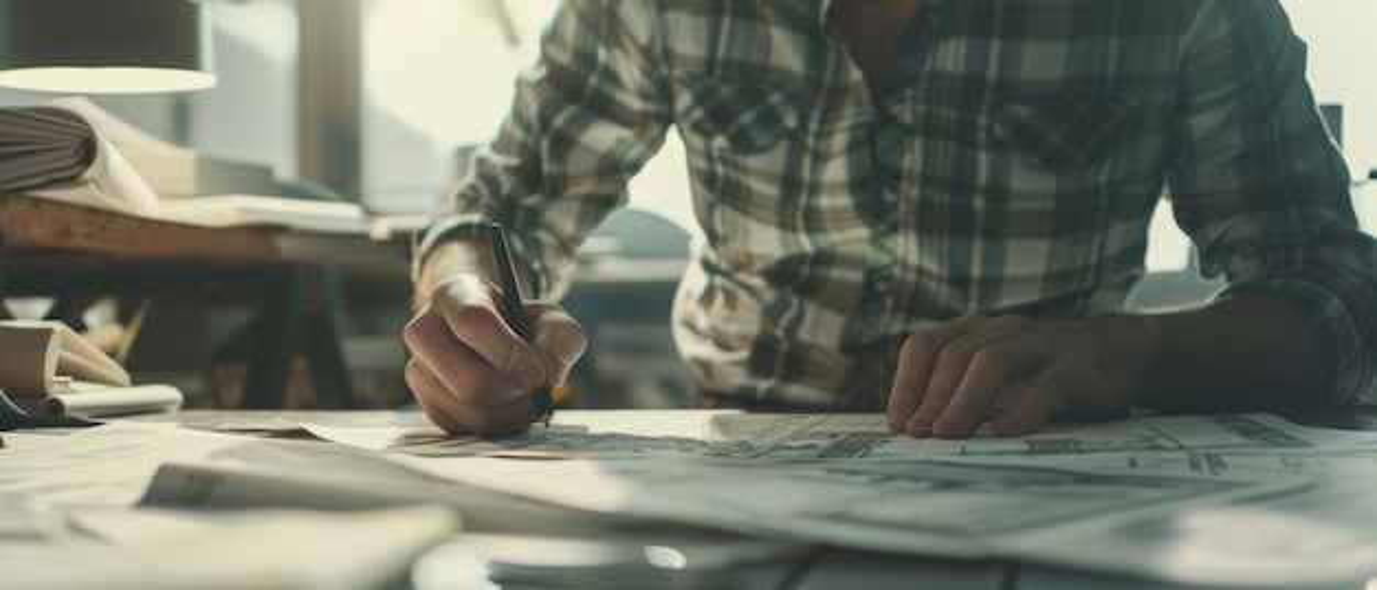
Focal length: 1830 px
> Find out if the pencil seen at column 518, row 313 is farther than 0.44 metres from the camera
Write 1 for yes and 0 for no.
1
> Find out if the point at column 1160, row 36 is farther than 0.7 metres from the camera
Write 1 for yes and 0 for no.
1
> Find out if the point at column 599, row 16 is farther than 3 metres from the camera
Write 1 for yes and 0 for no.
0
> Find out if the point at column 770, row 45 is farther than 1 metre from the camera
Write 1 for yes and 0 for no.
1
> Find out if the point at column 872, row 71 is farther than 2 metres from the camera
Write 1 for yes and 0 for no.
0
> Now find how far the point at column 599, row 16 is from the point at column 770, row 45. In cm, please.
Approximately 17.1 centimetres
